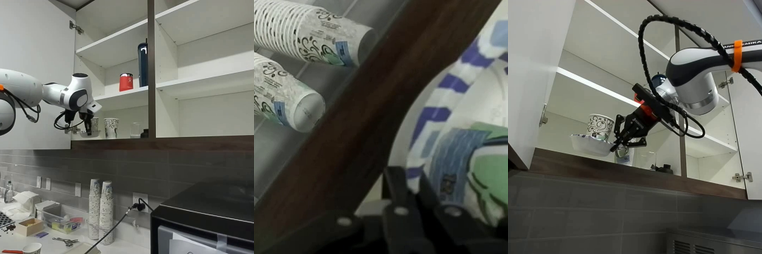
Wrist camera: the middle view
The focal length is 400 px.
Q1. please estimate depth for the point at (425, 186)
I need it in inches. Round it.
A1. 6 in

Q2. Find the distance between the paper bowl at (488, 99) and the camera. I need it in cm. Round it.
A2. 23 cm

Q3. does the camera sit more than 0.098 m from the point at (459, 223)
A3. Yes

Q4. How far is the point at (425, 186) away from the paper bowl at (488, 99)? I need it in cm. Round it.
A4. 10 cm

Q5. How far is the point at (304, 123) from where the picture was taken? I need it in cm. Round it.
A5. 57 cm

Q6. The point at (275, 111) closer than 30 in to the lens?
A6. Yes

